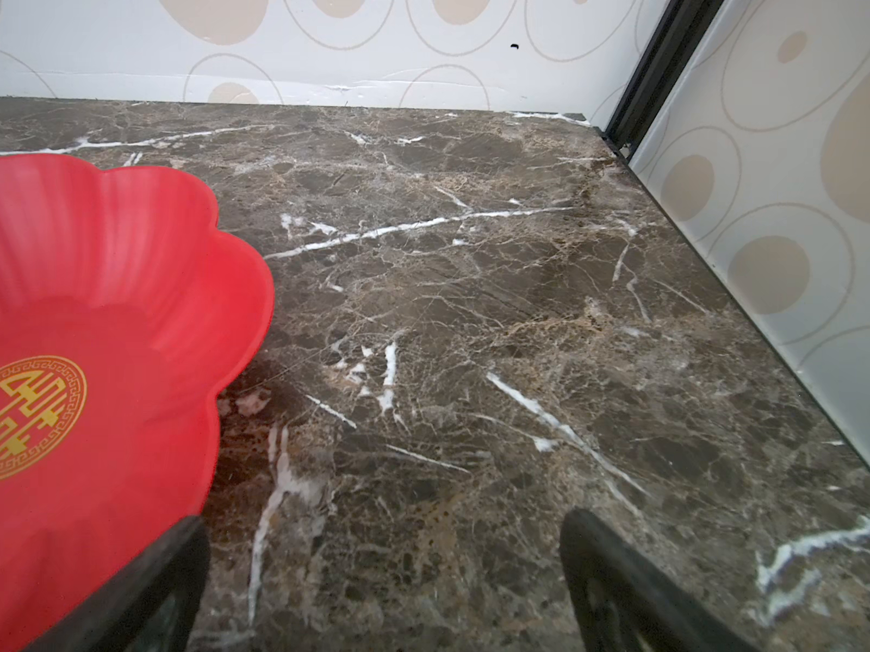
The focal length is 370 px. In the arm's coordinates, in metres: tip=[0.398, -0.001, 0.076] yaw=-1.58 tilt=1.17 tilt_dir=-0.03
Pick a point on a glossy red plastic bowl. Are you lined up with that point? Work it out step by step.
Glossy red plastic bowl: at (91, 270)
Where the gripper would land if it went straight down: (378, 574)
Gap right in the image ≈ -0.170 m
Gap up in the image ≈ 0.135 m
Image right, in the arm's axes = (cos(yaw), sin(yaw)) = (cos(-1.58), sin(-1.58)) = (-0.009, -1.000)
Image up, in the arm's axes = (-sin(yaw), cos(yaw)) = (1.000, -0.009)
Move = gap right * image right + gap up * image up = -0.170 * (-0.009, -1.000) + 0.135 * (1.000, -0.009) = (0.137, 0.169) m
Target = tip + move = (0.398, -0.001) + (0.137, 0.169) = (0.535, 0.168) m
Distance to move = sqrt(0.137^2 + 0.169^2) = 0.218 m
Lined up (within 0.02 m)? 0.218 >= 0.02, so no
